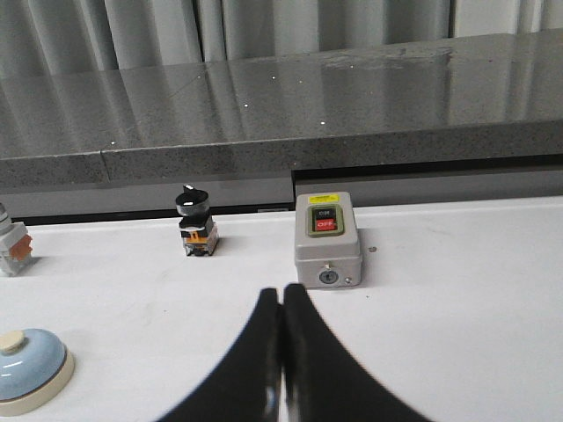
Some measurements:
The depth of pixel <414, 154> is 47.9 centimeters.
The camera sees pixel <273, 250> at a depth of 46.4 centimeters.
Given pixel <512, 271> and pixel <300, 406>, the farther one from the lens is pixel <512, 271>.
